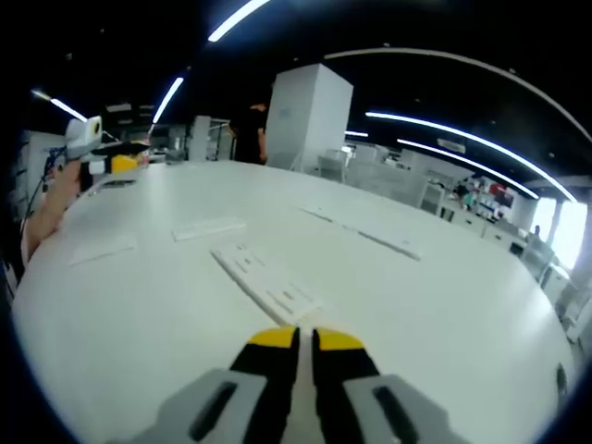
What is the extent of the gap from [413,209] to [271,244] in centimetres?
67.0

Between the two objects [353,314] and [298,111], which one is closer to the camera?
[353,314]

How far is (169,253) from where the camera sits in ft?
0.57

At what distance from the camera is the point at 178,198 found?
356 millimetres

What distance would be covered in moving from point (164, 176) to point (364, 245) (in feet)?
2.48

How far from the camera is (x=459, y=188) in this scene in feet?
11.29

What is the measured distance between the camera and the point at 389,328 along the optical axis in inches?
5.25

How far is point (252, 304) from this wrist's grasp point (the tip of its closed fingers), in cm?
5.2

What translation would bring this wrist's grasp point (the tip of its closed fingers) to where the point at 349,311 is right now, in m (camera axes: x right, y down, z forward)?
(0.027, 0.007, 0.022)

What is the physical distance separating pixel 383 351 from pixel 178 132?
6.15 m

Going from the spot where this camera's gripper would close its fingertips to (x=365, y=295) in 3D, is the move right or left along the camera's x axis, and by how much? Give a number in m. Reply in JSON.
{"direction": "right", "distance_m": 0.048}

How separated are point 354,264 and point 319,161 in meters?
2.61

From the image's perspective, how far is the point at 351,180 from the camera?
1.16 metres

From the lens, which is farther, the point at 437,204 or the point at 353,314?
the point at 437,204

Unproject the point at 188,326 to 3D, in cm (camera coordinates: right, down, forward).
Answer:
(-7.8, 6.1, 10.5)

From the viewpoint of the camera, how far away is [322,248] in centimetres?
25.1

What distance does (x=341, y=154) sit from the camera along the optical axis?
2.43 metres

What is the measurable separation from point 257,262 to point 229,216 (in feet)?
0.46

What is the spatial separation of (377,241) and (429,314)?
172 millimetres

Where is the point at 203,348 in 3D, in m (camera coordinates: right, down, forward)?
(-0.061, 0.069, 0.094)

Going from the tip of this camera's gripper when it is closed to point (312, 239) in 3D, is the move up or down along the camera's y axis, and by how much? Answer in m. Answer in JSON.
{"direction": "up", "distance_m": 0.050}

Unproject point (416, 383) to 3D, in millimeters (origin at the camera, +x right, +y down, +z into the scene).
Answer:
(75, 98, 84)

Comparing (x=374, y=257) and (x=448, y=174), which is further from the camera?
(x=448, y=174)

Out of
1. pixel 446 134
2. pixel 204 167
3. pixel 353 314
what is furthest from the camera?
pixel 446 134

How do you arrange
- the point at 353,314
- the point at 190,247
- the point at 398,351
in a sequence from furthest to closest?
the point at 190,247 → the point at 353,314 → the point at 398,351

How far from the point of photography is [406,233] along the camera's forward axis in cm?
37.1

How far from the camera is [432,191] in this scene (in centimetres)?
156.1
